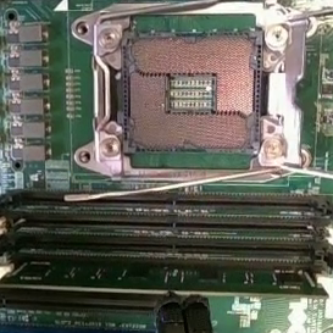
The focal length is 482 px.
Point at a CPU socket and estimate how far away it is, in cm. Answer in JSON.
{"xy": [188, 94], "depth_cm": 20.6}
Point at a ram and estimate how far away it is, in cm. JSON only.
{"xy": [167, 271], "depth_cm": 21.7}
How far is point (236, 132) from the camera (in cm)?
20.5
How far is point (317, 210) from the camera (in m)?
0.202
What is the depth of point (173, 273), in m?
0.216
